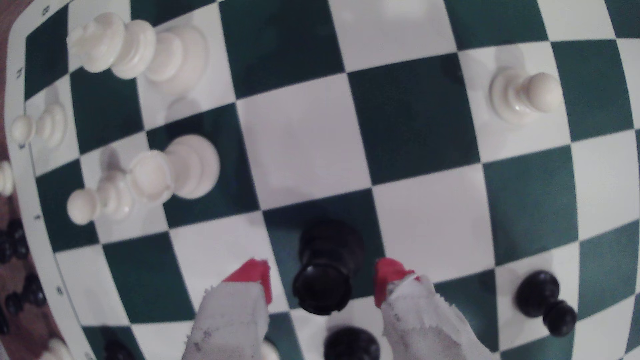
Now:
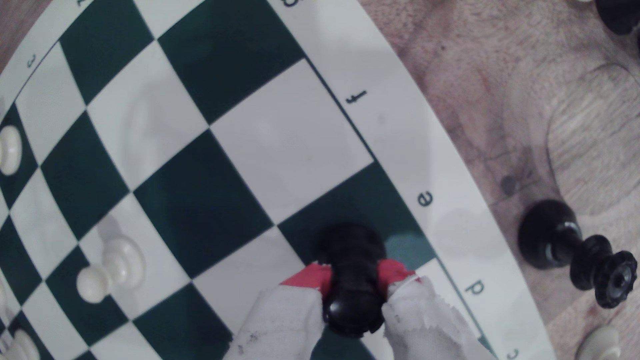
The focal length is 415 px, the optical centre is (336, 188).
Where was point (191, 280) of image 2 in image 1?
[572, 143]
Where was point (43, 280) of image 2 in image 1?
[346, 71]
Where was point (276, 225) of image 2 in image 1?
[635, 129]
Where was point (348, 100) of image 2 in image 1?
out of view
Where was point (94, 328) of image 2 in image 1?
[411, 159]
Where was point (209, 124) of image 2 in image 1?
[615, 38]
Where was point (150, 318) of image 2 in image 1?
[511, 166]
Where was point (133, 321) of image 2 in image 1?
[486, 164]
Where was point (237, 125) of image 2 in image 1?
[629, 51]
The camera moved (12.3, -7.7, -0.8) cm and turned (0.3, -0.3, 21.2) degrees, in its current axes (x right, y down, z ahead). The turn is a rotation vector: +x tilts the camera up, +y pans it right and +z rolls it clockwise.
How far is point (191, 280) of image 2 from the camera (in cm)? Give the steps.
Match in image 1: (572, 143)
Lens distortion: too large to triangulate
Depth by eye ≈ 13.1 cm
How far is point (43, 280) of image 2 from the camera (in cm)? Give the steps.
Match in image 1: (346, 71)
Lens distortion: too large to triangulate
Depth by eye ≈ 13.4 cm
